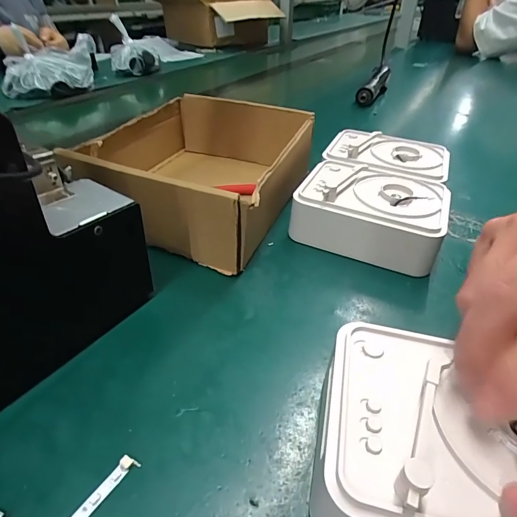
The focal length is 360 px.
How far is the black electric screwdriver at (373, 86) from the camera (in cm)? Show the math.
Opposite edges: (390, 67), (358, 106)
Real size across the view ≈ 10.1 cm
Size in pixels = sqrt((390 - 358)^2 + (106 - 67)^2) = 50 px
Distance = focal length * real size / size in pixels = 360 * 10.1 / 50 = 72.7 cm
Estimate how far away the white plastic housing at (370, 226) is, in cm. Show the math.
Opposite edges: (293, 194), (445, 236)
Real size across the view ≈ 14.4 cm
Size in pixels = sqrt((445 - 293)^2 + (236 - 194)^2) = 158 px
Distance = focal length * real size / size in pixels = 360 * 14.4 / 158 = 32.8 cm
